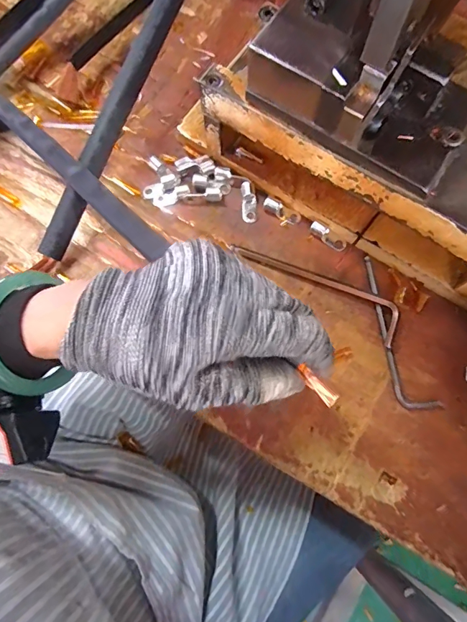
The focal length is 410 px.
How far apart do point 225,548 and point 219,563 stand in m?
0.014

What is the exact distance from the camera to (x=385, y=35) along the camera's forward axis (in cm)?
18.0

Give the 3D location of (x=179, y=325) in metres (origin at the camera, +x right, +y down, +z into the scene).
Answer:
(-0.024, 0.006, 0.179)

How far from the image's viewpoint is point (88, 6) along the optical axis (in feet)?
1.302

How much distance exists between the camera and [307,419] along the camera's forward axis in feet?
0.979

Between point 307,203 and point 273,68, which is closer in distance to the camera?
point 273,68

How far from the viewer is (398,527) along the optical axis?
0.909 ft

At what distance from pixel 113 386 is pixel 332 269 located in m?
0.227

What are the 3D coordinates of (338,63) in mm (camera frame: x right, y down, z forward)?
(57, -136, 226)

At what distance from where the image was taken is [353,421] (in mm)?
299

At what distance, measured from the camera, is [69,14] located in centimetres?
39.0

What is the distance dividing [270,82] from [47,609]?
1.025 ft

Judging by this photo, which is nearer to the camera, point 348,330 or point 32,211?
point 348,330

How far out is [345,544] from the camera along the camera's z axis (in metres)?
0.458

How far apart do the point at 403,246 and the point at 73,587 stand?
319mm

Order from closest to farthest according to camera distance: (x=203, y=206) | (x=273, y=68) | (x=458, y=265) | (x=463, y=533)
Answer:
1. (x=273, y=68)
2. (x=463, y=533)
3. (x=458, y=265)
4. (x=203, y=206)

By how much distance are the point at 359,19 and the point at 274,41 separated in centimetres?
7.1

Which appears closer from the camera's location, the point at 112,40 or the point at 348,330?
the point at 348,330

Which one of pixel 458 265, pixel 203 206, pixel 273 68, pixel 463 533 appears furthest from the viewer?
pixel 203 206

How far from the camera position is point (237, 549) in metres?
0.433

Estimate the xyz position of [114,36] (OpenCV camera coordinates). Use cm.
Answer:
(-10.7, -24.8, 37.2)

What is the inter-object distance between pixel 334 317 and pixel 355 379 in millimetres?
49

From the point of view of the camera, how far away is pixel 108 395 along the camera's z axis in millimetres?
387
